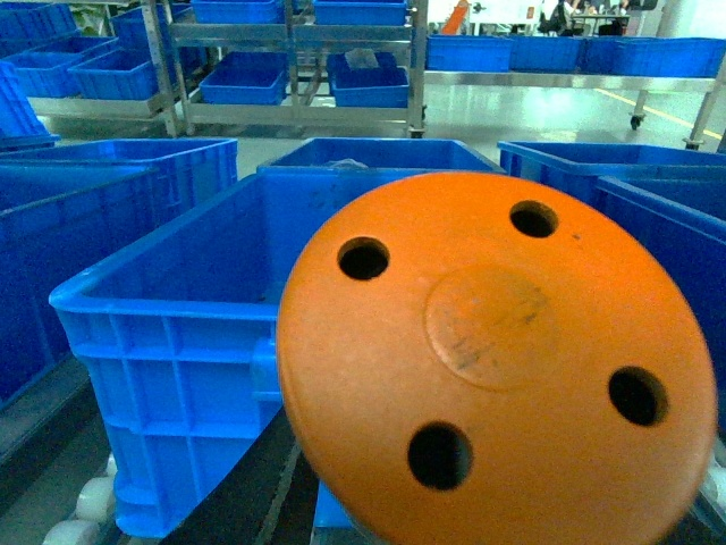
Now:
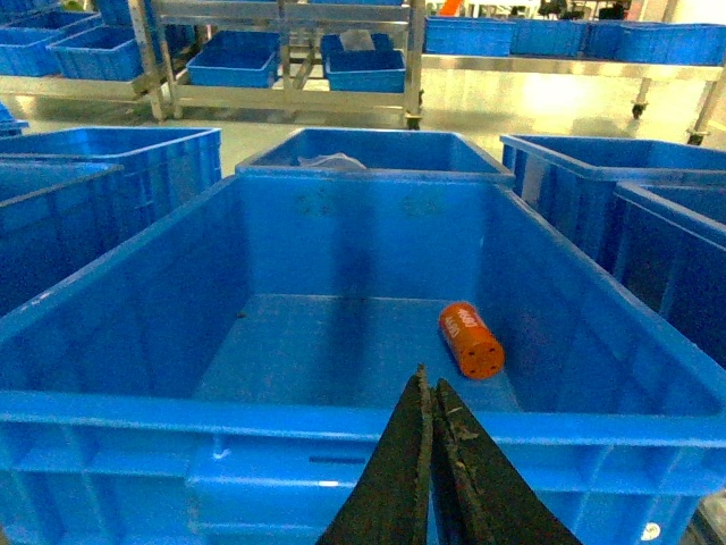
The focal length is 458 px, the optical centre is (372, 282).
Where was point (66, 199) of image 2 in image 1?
[111, 194]
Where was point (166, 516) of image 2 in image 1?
[229, 402]
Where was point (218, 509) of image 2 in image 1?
[273, 382]
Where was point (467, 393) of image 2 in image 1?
hidden
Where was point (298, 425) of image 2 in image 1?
hidden
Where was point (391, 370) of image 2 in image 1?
hidden
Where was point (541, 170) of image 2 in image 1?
[534, 171]
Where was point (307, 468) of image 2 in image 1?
hidden
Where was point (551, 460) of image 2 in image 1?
hidden
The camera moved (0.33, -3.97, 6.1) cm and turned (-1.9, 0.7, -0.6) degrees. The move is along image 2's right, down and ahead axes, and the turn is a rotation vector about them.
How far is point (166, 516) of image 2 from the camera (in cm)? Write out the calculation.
Match in image 1: (229, 402)
Lens distortion: small
Corrected for the turn = (229, 402) rotated by (1.9, -0.7, 0.6) degrees = (223, 385)
Shift in y = 385 - 516 = -131 px
Pixels from centre = 385 - 282 = 103 px
Depth = (focal length × move down - pixels from centre × move ahead) / shift = (458 × (-3.97) - 103 × 6.1) / (-131) = (-1818.26 - 628.3) / (-131) = -2446.56 / (-131) = 18.7 cm
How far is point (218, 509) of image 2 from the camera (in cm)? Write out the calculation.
Match in image 1: (273, 382)
Lens distortion: small
Corrected for the turn = (273, 382) rotated by (1.9, -0.7, 0.6) degrees = (267, 365)
Shift in y = 365 - 509 = -144 px
Pixels from centre = 365 - 282 = 83 px
Depth = (focal length × move down - pixels from centre × move ahead) / shift = (458 × (-3.97) - 83 × 6.1) / (-144) = (-1818.26 - 506.3) / (-144) = -2324.56 / (-144) = 16.1 cm
